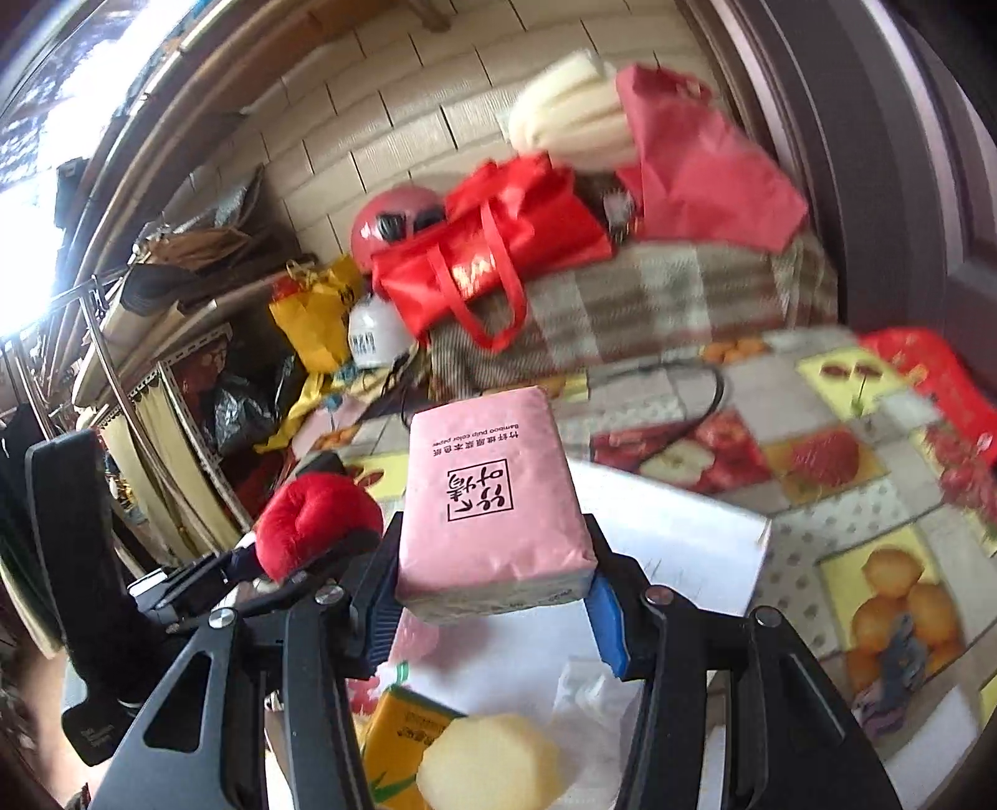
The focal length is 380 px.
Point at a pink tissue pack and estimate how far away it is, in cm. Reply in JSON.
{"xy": [493, 493], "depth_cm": 9.3}
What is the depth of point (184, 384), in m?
0.81
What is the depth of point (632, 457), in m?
0.34
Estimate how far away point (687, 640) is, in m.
0.06
